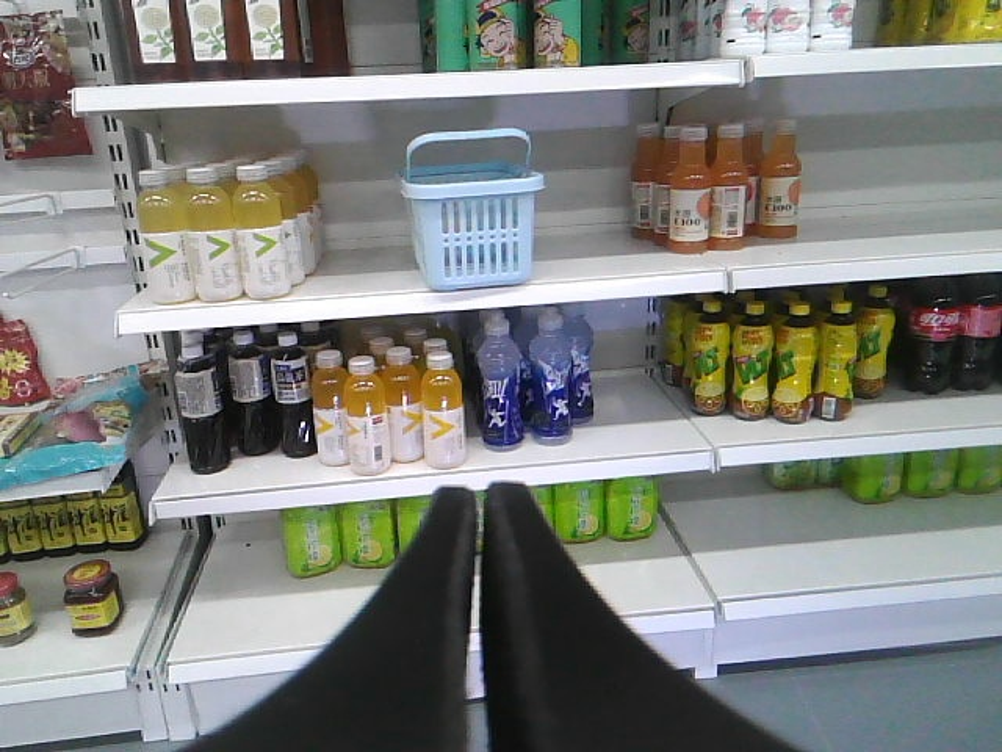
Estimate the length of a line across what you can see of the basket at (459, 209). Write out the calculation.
Real span ≈ 16.9 cm
Endpoints: (410, 213), (532, 205)
Span in the image = √((532 - 410)² + (213 - 205)²) = 122 px
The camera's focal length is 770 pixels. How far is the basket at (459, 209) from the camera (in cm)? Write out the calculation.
Distance = focal length × real span / span in the image = 770 × 16.9 / 122 = 106.7 cm
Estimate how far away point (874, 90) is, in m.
1.43
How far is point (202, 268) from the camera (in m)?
1.08
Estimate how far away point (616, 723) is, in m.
0.06
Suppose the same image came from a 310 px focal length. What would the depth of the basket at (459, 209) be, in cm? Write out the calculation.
Distance = focal length × real span / span in the image = 310 × 16.9 / 122 = 42.9 cm
